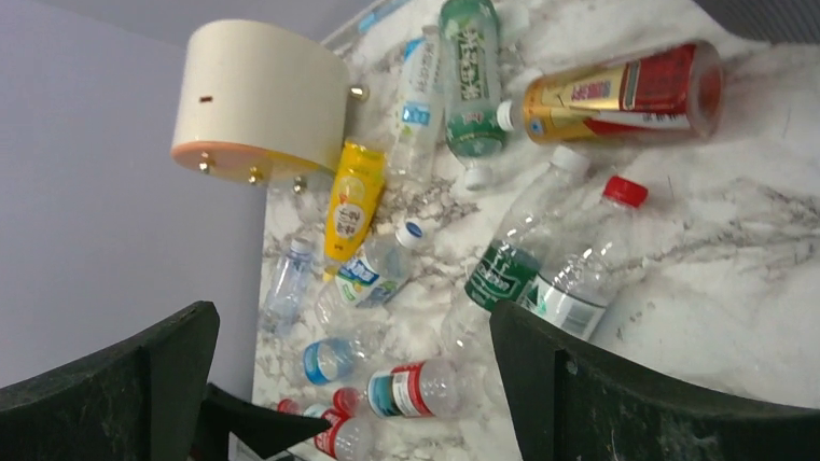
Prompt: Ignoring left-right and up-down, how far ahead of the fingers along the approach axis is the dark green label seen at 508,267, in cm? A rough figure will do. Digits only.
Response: 18

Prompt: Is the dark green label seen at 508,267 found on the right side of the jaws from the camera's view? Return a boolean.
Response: true

